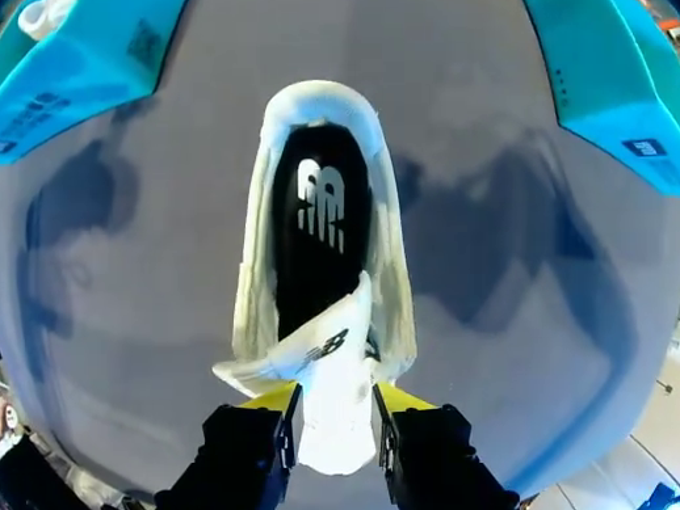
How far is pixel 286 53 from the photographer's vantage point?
7.48 inches

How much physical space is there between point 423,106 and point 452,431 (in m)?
0.23

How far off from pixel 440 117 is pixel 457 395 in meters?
0.27

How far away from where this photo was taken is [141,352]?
0.725ft

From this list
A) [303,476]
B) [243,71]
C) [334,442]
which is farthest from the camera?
[303,476]

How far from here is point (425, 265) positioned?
22.0cm

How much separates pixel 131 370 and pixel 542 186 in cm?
47.5

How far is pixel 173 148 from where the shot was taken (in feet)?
0.65

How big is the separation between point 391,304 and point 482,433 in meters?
0.28

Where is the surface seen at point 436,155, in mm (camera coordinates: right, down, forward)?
(79, -83, 208)

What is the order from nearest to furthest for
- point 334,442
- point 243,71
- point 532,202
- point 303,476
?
point 334,442 → point 243,71 → point 532,202 → point 303,476

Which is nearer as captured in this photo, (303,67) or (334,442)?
(334,442)

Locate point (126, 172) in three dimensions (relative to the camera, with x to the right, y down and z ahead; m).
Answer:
(-0.200, -0.084, 0.196)

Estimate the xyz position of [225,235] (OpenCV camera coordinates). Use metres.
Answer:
(-0.092, -0.017, 0.210)

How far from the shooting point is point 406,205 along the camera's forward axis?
21.3cm

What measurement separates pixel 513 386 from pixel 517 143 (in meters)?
0.26

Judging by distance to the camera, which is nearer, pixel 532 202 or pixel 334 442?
pixel 334 442

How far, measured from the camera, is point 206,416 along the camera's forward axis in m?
0.23

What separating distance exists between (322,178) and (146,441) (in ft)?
1.28

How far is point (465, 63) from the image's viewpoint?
0.20 m

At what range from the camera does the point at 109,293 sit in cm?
21.1

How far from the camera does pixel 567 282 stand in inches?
9.05
